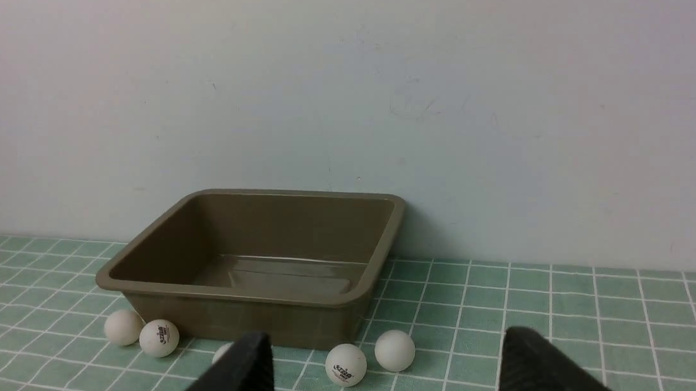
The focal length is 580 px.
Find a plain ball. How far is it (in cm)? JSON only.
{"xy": [394, 349], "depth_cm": 56.1}
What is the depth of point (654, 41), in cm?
57.0
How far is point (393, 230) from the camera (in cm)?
65.0
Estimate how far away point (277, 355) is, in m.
0.621
